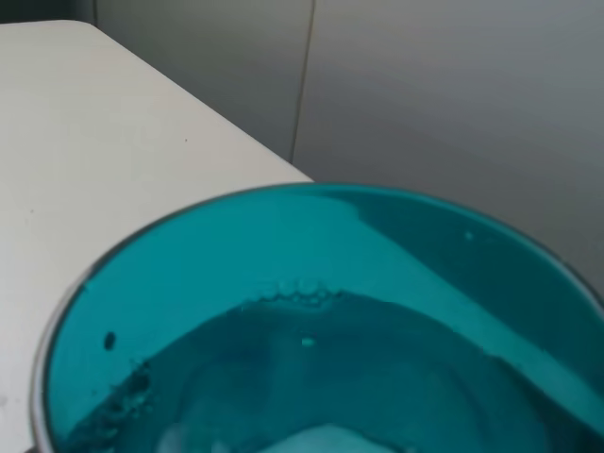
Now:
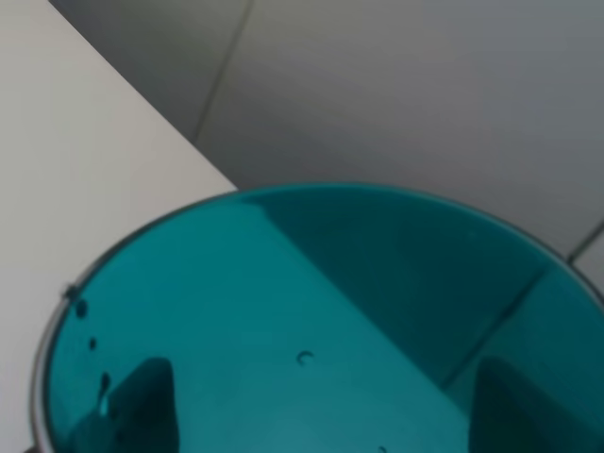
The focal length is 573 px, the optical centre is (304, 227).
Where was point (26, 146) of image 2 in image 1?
[88, 182]
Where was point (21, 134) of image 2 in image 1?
[82, 171]
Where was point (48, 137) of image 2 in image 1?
[111, 168]
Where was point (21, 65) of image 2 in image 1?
[82, 104]
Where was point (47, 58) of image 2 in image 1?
[109, 92]
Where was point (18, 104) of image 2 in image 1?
[79, 142]
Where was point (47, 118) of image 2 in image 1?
[110, 150]
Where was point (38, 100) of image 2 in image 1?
[100, 134]
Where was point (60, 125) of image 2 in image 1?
[124, 154]
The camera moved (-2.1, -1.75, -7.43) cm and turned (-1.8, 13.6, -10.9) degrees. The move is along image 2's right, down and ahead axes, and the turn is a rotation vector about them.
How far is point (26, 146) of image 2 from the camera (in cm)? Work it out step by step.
Match in image 1: (88, 182)
Lens distortion: small
With the camera's turn undone = (88, 182) rotated by (1.8, -13.6, 10.9) degrees = (-70, 97)
Disparity in x = -70 - 26 = -96 px
Pixels from centre = -70 - 304 = -374 px
Depth = (focal length * move right - pixels from centre * move ahead) / disparity = (573 * (-2.1) - (-374) * (-7.43)) / (-96) = (-1203.3 - 2778.82) / (-96) = -3982.12 / (-96) = 41.5 cm
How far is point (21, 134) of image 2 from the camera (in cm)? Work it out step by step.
Match in image 1: (82, 171)
Lens distortion: small
With the camera's turn undone = (82, 171) rotated by (1.8, -13.6, 10.9) degrees = (-75, 83)
Disparity in x = -75 - 21 = -96 px
Pixels from centre = -75 - 304 = -379 px
Depth = (focal length * move right - pixels from centre * move ahead) / disparity = (573 * (-2.1) - (-379) * (-7.43)) / (-96) = (-1203.3 - 2815.97) / (-96) = -4019.27 / (-96) = 41.9 cm
